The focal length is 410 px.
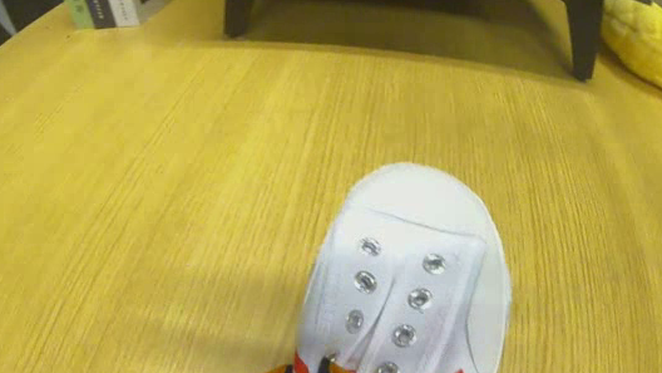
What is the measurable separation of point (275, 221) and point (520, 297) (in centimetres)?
13.1

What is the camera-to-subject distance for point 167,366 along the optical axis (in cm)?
15.9

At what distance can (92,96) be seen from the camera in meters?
0.294

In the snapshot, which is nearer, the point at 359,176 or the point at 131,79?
the point at 359,176

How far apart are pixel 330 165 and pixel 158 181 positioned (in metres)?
0.103

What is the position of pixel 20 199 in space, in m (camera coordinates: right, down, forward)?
(-0.209, 0.006, 0.221)

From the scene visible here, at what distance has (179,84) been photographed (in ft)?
0.964

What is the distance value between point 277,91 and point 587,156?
21.8cm

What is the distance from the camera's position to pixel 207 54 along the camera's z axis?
1.054 feet

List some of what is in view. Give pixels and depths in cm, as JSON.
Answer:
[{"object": "pale wood-grain bench", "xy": [67, 219], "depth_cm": 21.1}]

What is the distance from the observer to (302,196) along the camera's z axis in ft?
0.721

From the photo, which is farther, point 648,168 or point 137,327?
point 648,168

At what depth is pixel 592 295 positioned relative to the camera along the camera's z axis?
0.567ft

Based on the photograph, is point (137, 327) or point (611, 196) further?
point (611, 196)

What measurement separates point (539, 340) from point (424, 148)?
0.455 ft

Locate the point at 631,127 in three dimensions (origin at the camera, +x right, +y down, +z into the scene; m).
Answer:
(0.234, -0.057, 0.255)

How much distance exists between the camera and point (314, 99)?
27.3 centimetres

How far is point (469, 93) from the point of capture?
0.900 feet
